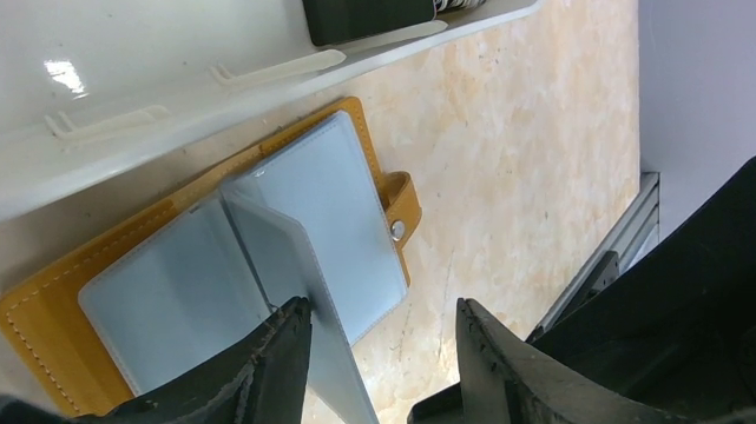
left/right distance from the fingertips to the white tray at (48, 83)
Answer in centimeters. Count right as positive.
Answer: -9.1
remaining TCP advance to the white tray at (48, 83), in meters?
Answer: 0.041
